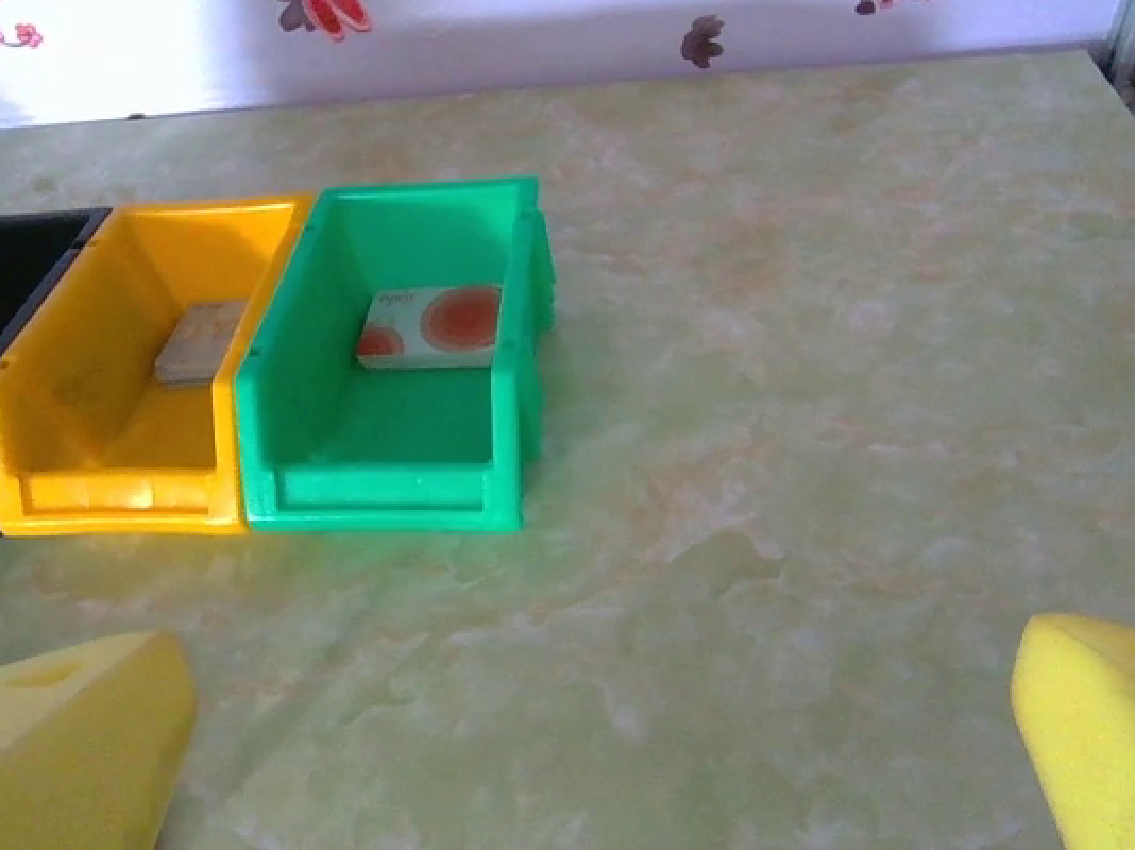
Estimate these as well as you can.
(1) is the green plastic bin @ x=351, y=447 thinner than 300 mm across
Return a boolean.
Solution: True
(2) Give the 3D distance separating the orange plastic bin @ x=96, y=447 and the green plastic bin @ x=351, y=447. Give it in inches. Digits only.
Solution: 5.2
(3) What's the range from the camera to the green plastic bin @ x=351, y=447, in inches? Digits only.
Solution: 16.4
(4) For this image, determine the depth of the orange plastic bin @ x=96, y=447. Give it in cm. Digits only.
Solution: 41.9
